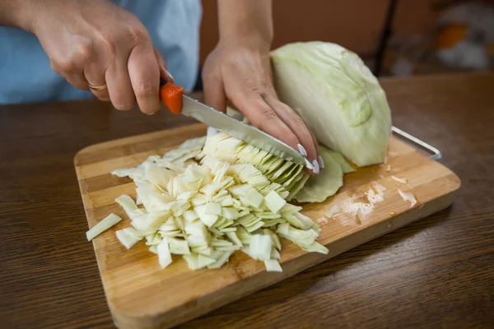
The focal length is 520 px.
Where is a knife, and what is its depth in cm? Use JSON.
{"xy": [224, 122], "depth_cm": 57.3}
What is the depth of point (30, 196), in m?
0.57
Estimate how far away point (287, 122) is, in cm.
59.0
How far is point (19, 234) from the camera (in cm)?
52.5
